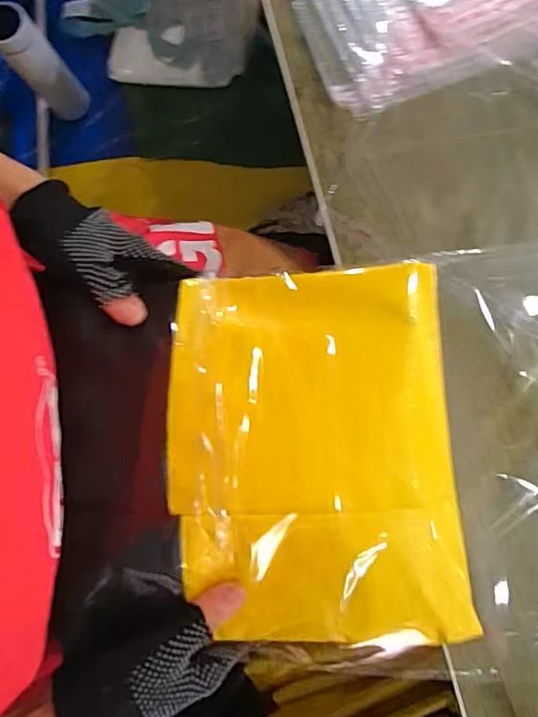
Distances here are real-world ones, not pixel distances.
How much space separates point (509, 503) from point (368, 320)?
0.17 meters

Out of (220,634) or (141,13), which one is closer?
(220,634)

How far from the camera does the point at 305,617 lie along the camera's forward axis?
355 mm

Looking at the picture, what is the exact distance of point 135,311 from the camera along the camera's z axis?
36.0 centimetres

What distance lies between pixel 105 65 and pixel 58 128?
0.14m

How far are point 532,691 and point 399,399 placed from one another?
21.9cm

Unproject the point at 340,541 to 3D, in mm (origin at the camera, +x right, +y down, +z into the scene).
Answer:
(45, 104, 342)

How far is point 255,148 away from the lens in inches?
34.85

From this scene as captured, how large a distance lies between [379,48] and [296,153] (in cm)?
48.2

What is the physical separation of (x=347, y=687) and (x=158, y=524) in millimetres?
511

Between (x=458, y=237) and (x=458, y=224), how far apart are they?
11mm

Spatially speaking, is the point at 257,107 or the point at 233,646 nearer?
the point at 233,646

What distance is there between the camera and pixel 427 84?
1.348 feet

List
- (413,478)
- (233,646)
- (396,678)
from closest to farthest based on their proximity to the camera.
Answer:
1. (413,478)
2. (233,646)
3. (396,678)

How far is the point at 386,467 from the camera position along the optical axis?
0.34 meters

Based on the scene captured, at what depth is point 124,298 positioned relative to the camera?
0.36 meters

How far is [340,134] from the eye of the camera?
1.363 ft

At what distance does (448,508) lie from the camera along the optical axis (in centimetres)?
34.6

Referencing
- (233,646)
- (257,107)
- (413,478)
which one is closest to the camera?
(413,478)

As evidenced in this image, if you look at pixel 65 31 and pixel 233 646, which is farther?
pixel 65 31

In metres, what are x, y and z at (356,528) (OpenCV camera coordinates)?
(0.055, 0.095, 0.338)

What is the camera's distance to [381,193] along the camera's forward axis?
40.8cm

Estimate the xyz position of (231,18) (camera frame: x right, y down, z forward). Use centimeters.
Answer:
(-6.6, -62.2, 88.8)
